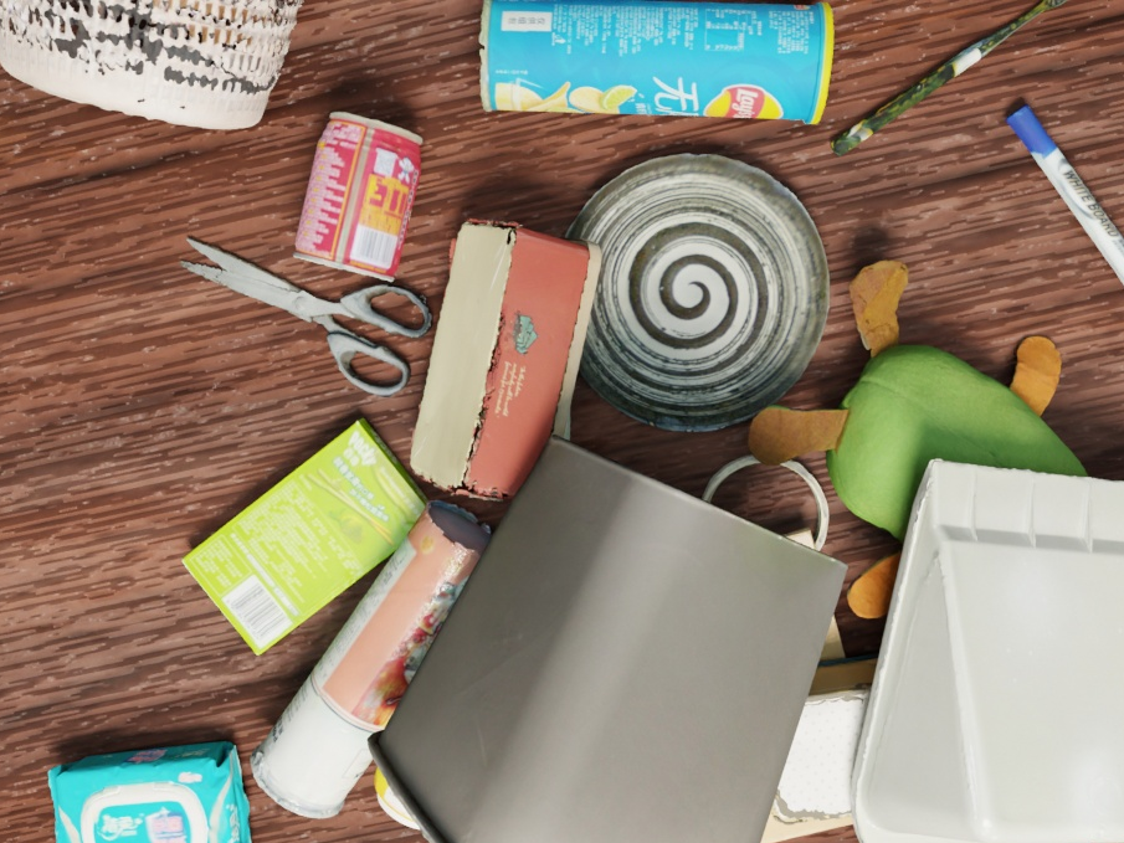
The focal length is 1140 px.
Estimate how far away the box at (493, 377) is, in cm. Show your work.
Edge pixels: (536, 231), (479, 498)
Physical size: about 17.1 cm
Apparent size = sqrt((536 - 479)^2 + (498 - 231)^2) = 273 px
Depth = focal length * physical size / apparent size = 1140 * 17.1 / 273 = 71.4 cm
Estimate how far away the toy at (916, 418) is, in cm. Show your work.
Edge pixels: (896, 262), (872, 619)
Physical size: about 22.6 cm
Apparent size = sqrt((896 - 872)^2 + (619 - 262)^2) = 358 px
Depth = focal length * physical size / apparent size = 1140 * 22.6 / 358 = 72.0 cm
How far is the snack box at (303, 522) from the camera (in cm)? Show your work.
Edge pixels: (218, 609), (401, 466)
Physical size: about 15.7 cm
Apparent size = sqrt((401 - 218)^2 + (609 - 466)^2) = 232 px
Depth = focal length * physical size / apparent size = 1140 * 15.7 / 232 = 77.1 cm
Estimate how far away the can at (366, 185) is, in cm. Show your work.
Edge pixels: (377, 121), (342, 269)
Physical size: about 9.8 cm
Apparent size = sqrt((377 - 342)^2 + (269 - 121)^2) = 152 px
Depth = focal length * physical size / apparent size = 1140 * 9.8 / 152 = 73.5 cm
